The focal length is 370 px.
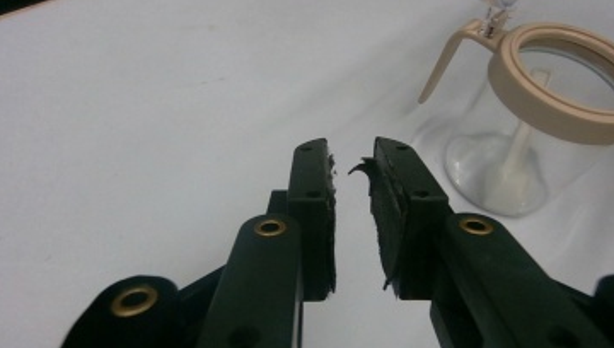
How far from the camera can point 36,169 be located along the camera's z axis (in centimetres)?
23.8

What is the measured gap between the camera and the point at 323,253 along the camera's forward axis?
81 millimetres

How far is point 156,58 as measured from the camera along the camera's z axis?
1.006 feet

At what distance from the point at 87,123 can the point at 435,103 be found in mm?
261

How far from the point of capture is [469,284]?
2.43 inches

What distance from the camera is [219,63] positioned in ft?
1.012

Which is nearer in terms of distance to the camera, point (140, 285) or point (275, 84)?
point (140, 285)

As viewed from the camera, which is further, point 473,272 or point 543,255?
point 543,255

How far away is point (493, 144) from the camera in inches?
8.78

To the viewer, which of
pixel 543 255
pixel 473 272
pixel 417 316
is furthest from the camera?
pixel 543 255

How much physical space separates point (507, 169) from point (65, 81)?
31.8 cm

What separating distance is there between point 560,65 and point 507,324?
0.219 meters

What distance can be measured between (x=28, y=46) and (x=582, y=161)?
0.400 meters

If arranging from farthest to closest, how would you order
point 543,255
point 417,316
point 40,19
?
point 40,19
point 543,255
point 417,316

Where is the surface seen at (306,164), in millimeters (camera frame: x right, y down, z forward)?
(0, -2, 98)

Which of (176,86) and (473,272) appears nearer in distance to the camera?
(473,272)

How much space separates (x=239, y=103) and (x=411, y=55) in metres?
0.165

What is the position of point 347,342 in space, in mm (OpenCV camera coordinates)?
(21, 86, 188)

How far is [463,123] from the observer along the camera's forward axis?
289 mm

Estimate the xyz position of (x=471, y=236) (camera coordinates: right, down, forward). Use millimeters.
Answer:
(32, 12, 71)

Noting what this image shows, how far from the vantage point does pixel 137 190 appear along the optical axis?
0.770 feet

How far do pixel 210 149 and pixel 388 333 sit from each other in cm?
16.1

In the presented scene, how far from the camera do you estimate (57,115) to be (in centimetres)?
26.6
